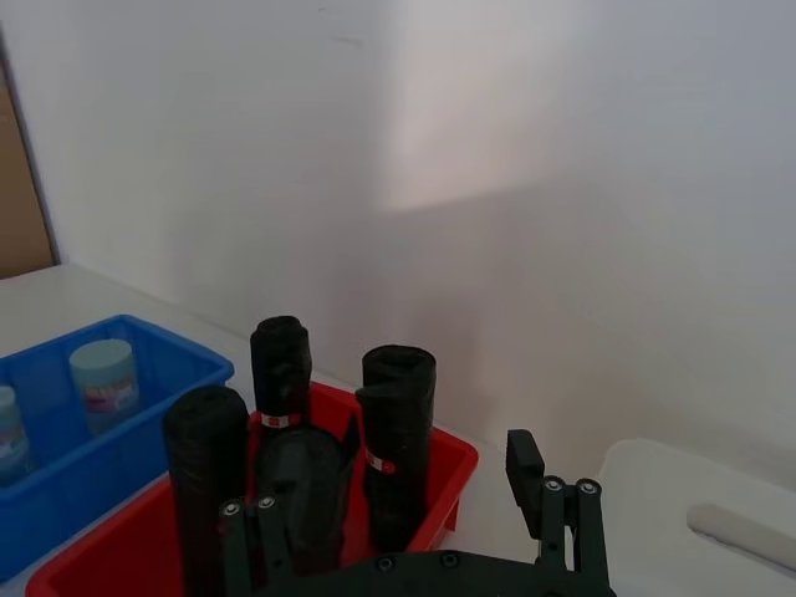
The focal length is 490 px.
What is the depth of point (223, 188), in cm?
56.0
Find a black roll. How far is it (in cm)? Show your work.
Location: (205, 425)
Edges: (172, 491), (244, 491)
Apparent span = 244 - 172 = 72 px
Physical span ~ 3.7 cm
Distance from the camera = focal length * physical span / apparent span = 490 * 3.7 / 72 = 25.2 cm
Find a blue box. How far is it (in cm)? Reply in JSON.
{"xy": [83, 473], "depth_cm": 35.9}
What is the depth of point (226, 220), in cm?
57.6
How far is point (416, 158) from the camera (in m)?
0.428
